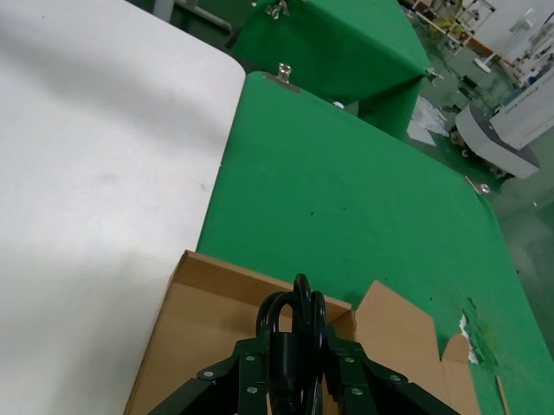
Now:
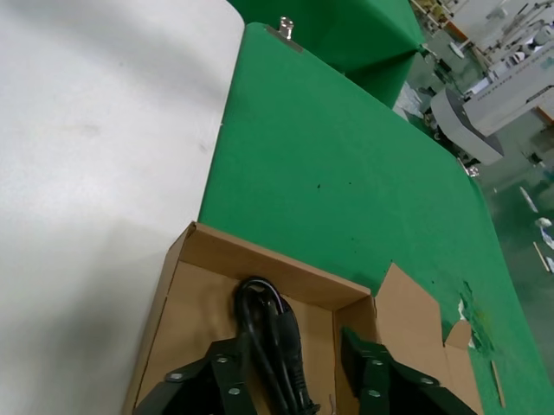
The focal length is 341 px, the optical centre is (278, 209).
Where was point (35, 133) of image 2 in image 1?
[66, 185]
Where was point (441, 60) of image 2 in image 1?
[465, 77]
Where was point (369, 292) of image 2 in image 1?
[349, 307]
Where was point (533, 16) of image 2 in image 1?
out of view
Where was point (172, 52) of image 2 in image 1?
[179, 107]
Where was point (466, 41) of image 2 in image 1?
[491, 55]
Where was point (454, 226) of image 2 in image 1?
[458, 244]
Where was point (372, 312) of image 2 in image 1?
[352, 325]
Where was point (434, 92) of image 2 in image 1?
[459, 110]
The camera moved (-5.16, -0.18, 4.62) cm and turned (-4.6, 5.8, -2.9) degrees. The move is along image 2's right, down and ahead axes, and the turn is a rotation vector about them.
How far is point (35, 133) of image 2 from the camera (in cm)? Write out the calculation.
Same point in image 1: (66, 185)
Lens distortion: small
Corrected for the turn = (66, 185) rotated by (4.6, -5.8, 2.9) degrees = (14, 142)
Parallax in x = 14 - 35 = -21 px
Pixels from centre = 14 - 278 = -264 px
Depth = (focal length * move right - pixels from centre * move ahead) / parallax = (341 * (-5.16) - (-264) * 4.62) / (-21) = (-1759.56 - (-1219.68)) / (-21) = -539.88 / (-21) = 25.7 cm
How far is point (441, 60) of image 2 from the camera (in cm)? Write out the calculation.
Same point in image 1: (465, 77)
Lens distortion: small
Corrected for the turn = (465, 77) rotated by (4.6, -5.8, 2.9) degrees = (434, 61)
Parallax in x = 434 - 441 = -7 px, too small to triangulate
Estimated depth ~ 443.2 cm
